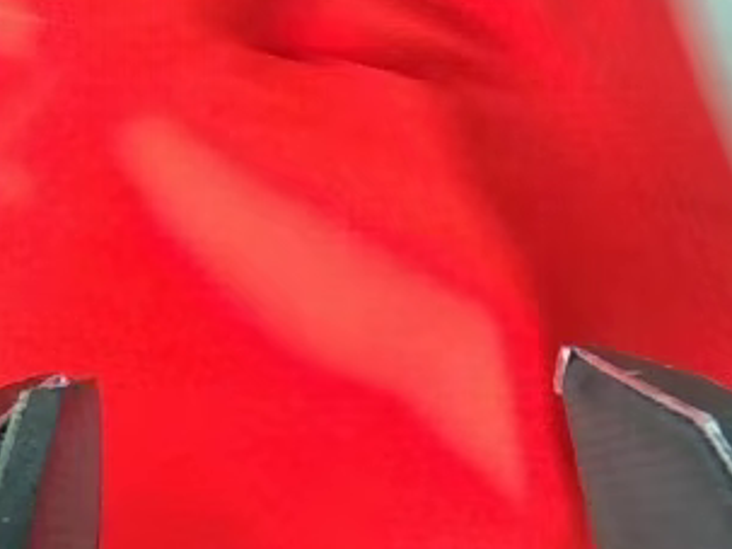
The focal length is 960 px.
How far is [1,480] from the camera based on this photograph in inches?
2.59

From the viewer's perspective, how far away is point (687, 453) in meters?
0.08

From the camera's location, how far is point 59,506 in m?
0.07

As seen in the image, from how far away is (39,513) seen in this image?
0.215 feet

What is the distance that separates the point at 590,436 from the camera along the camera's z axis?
0.316 feet

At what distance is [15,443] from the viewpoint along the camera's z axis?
0.230ft
